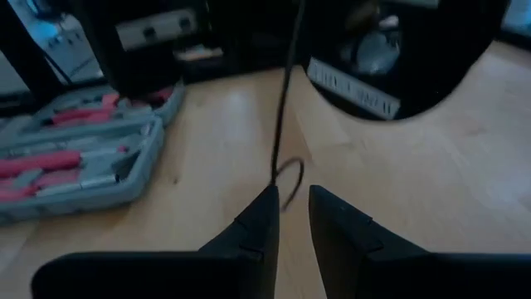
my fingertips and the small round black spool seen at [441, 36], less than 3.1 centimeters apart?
No.

